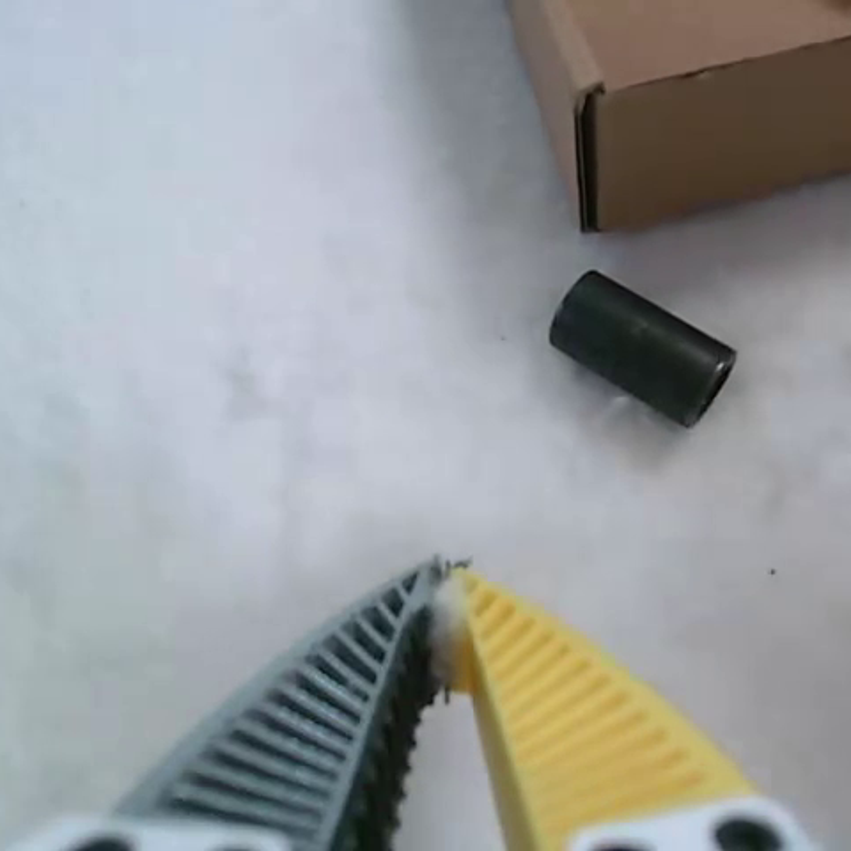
(1) Would the loose black sleeve go between two walls 0.0077 m apart?
Solution: no
(2) What is the depth value of the loose black sleeve (metres)?
Solution: 0.164 m
(3) Need the loose black sleeve's length. Give it in metres.
Solution: 0.038 m
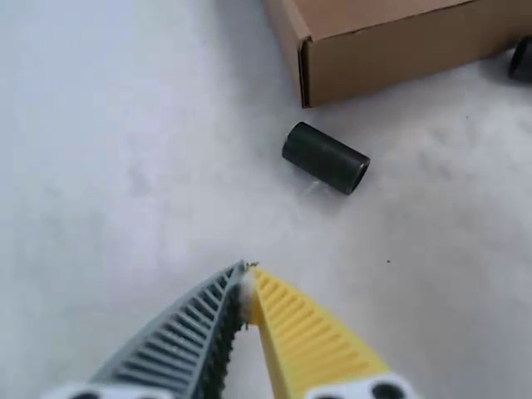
(4) What is the depth value of the loose black sleeve (metres)?
Solution: 0.164 m
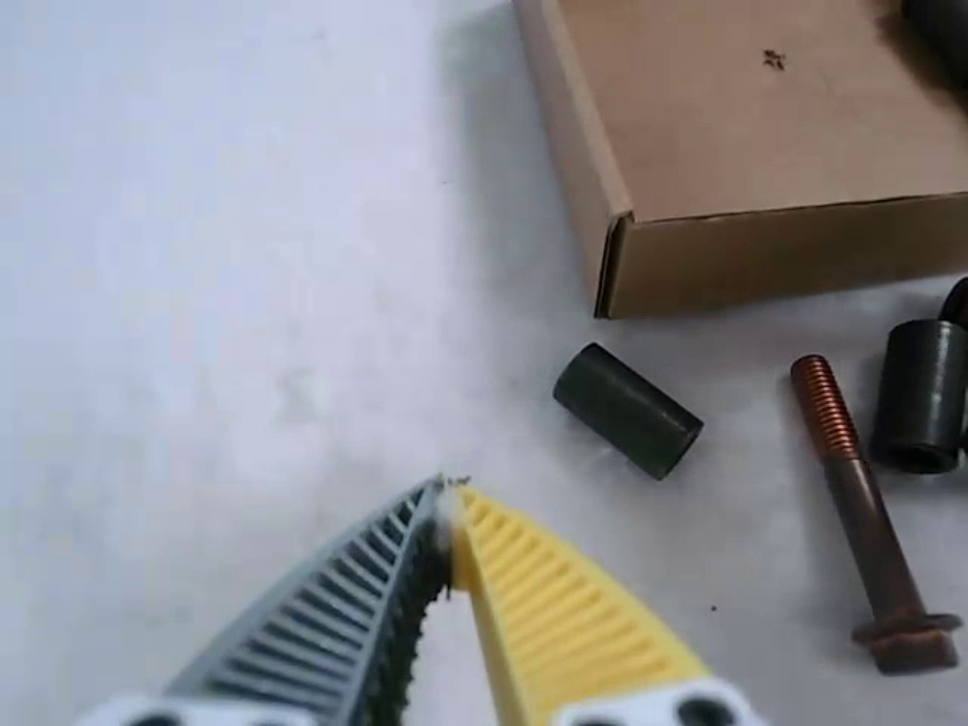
(5) What is the depth value of the lone sleeve (metres)?
Solution: 0.172 m
